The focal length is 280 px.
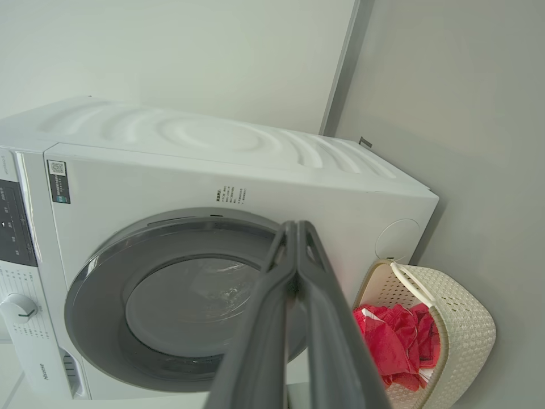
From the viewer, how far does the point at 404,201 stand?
47.7 centimetres

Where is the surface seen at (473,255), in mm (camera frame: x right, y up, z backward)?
(358, -91, -465)

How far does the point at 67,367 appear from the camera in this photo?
1.933 feet

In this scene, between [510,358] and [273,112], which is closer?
[510,358]

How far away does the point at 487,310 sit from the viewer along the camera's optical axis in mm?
416

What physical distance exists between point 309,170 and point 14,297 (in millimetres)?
587

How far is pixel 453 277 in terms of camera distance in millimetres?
492

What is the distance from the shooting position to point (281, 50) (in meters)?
0.90

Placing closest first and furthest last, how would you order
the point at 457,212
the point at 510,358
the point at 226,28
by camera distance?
1. the point at 510,358
2. the point at 457,212
3. the point at 226,28

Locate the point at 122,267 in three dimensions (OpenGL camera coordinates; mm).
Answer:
(-242, -102, -450)

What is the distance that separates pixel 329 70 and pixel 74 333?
3.158 ft

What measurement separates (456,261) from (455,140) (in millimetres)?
246

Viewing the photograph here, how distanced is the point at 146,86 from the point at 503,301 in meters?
1.08

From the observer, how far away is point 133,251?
1.432 ft

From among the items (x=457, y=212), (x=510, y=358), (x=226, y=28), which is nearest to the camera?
(x=510, y=358)

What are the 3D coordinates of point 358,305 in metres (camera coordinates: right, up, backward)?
(0.176, -0.207, -0.545)

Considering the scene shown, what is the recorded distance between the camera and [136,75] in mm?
921

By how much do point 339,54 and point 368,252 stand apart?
0.69 m

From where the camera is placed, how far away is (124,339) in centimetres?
53.2

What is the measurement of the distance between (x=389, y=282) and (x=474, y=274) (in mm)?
144

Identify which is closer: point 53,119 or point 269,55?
point 53,119

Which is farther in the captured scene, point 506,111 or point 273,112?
point 273,112

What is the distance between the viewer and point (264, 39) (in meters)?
0.89
